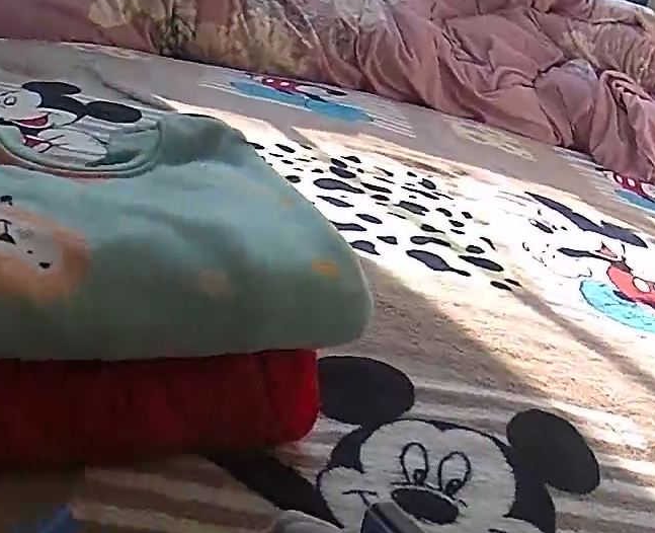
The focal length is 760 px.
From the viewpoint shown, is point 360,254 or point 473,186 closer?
point 360,254

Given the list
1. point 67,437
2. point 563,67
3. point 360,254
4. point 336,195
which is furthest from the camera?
point 563,67

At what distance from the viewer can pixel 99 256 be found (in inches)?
10.61

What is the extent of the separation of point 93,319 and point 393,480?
159 mm

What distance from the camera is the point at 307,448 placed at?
1.130 feet

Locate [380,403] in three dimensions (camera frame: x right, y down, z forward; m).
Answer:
(0.028, 0.072, 0.396)

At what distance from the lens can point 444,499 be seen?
1.098 feet

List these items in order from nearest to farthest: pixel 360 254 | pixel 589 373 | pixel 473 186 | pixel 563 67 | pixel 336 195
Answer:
pixel 589 373 < pixel 360 254 < pixel 336 195 < pixel 473 186 < pixel 563 67

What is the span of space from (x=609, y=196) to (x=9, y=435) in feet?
3.303

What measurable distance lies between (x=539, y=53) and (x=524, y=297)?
0.964 m

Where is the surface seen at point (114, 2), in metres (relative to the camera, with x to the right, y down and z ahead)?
(-0.333, -0.438, 1.149)

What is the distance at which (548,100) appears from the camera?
1.352 meters

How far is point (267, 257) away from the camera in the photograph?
0.303 metres

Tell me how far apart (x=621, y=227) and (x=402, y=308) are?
520mm

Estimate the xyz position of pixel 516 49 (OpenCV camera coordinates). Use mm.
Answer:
(372, -422, 1396)

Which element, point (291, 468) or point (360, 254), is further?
point (360, 254)

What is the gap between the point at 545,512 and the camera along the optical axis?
34.3 cm

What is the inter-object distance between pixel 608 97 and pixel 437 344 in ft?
3.383

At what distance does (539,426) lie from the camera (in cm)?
41.1

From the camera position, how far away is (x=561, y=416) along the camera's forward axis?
427mm

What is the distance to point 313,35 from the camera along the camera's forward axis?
1239 millimetres

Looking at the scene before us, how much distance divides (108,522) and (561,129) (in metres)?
1.233

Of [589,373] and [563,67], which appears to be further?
[563,67]
